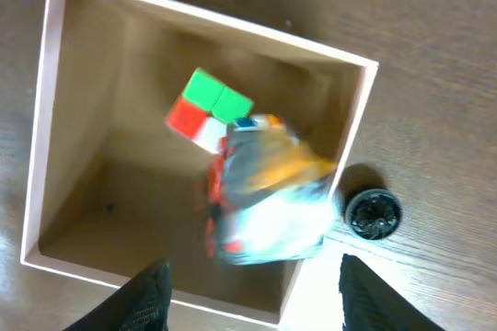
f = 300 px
How far does the hand need to go straight ahead to be even with the multicoloured cube at <210, 106>? No need to be exact. About 15 cm
how much to move the arm left or right and up or down so it lines up with the multicoloured cube at <210, 106>
No need to be exact. 3 cm to the left; 2 cm up
